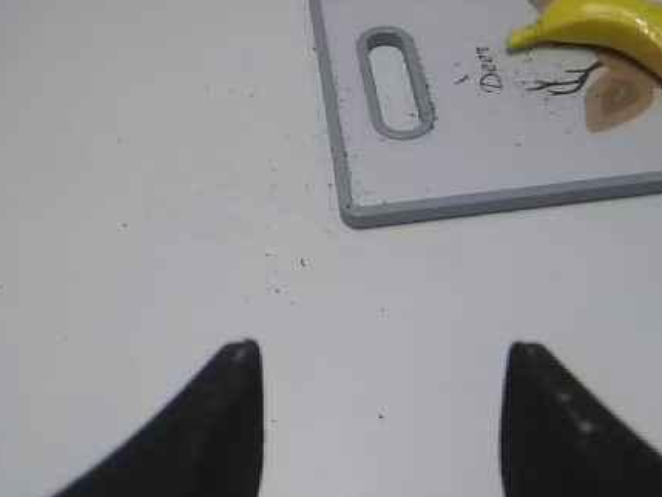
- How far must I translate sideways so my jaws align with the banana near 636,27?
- 16.6 cm to the right
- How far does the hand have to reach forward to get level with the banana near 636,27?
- About 38.9 cm
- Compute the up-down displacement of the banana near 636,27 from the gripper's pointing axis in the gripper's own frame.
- 0.2 cm up
